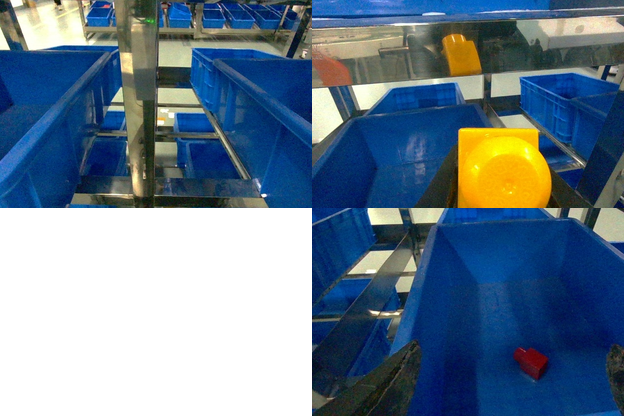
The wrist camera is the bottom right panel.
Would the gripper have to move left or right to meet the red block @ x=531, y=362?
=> right
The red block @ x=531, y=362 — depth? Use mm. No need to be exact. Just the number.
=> 375
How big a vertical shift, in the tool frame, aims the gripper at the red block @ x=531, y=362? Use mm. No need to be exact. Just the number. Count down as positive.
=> 211
